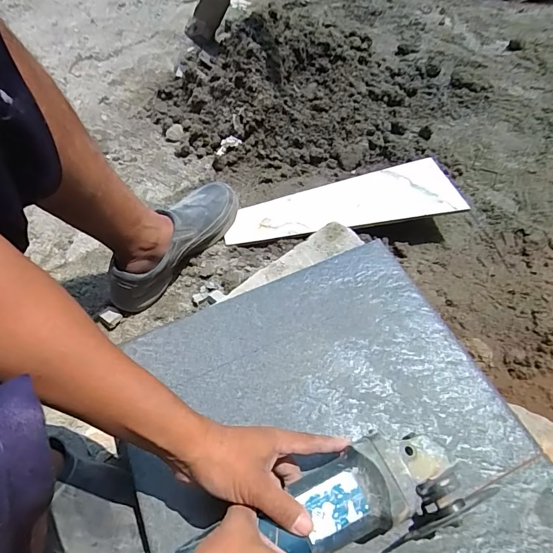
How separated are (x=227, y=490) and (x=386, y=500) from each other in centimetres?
13.2

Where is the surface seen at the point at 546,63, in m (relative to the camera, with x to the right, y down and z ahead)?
(0.657, -0.520, 0.964)

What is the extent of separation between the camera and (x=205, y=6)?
0.823 metres

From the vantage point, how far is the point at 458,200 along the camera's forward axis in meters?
0.651

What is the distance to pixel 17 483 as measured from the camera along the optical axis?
0.129m

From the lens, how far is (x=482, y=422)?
1.409 ft

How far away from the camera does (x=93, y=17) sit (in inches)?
48.15

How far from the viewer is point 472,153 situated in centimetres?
80.2

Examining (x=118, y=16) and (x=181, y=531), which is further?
(x=118, y=16)

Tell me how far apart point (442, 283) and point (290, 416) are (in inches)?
13.85

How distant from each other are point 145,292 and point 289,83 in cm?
54.9

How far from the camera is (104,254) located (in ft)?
2.193

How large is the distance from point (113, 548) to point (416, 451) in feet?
1.092

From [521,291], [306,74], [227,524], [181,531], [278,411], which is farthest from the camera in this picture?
[306,74]

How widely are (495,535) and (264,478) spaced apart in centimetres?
23.7

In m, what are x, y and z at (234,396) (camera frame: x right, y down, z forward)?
(-0.049, 0.138, 0.454)

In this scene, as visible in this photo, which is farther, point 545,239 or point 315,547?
point 545,239

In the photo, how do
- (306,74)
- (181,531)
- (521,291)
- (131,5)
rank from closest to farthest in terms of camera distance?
(181,531), (521,291), (306,74), (131,5)

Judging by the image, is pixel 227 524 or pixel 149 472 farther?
pixel 149 472

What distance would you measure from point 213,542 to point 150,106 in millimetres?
879

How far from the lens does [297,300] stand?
520 millimetres

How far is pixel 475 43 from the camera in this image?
103.8 cm

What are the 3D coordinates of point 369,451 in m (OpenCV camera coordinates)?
(0.083, 0.156, 0.353)
